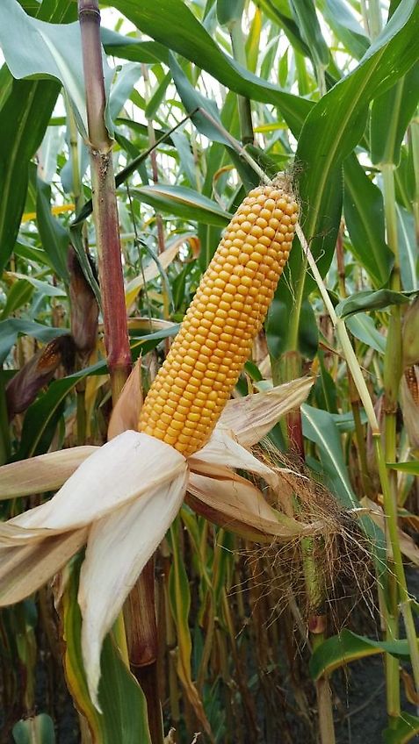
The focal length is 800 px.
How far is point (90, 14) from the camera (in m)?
0.571
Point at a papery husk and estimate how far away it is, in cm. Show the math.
Pixel: (120, 562)
Edges: (90, 696), (184, 459)
Span in pixels = √((184 − 90)² + (696 − 459)²) = 255 px
Actual span ≈ 16.8 cm
Depth = focal length × actual span / span in pixels = 800 × 16.8 / 255 = 52.7 cm
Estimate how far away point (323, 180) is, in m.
0.728
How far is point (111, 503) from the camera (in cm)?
53.2
